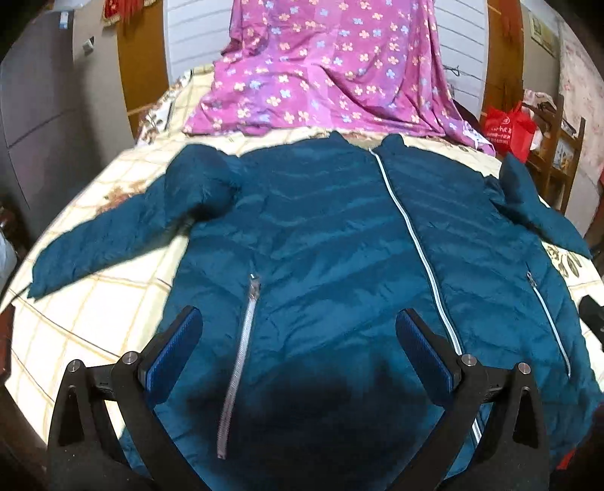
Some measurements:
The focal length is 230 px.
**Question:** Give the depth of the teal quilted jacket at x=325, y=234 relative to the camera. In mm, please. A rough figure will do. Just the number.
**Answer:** 249

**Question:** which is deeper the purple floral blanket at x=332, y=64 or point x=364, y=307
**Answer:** purple floral blanket at x=332, y=64

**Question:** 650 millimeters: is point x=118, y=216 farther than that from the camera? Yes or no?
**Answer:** No

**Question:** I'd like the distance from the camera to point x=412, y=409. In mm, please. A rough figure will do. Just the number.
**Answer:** 114

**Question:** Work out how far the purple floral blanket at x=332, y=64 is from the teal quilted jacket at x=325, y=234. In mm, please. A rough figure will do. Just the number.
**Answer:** 882

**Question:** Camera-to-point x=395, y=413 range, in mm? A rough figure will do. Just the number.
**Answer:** 114

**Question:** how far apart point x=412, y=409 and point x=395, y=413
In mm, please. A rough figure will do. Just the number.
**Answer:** 12

